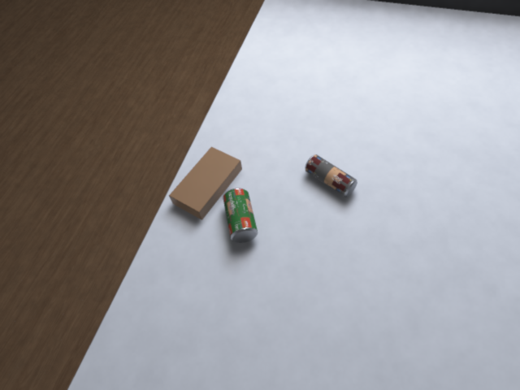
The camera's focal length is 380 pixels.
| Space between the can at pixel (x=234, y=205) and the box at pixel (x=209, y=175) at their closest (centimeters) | 2.5 centimeters |
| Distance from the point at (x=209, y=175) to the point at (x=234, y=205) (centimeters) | 13.5 centimeters |
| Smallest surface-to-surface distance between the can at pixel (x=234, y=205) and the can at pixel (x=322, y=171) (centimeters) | 16.5 centimeters |
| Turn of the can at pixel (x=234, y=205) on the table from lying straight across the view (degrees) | 78° |
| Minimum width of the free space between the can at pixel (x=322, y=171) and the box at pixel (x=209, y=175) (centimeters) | 17.0 centimeters |
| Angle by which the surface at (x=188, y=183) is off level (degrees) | 0° |
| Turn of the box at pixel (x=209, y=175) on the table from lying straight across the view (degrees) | 58° |
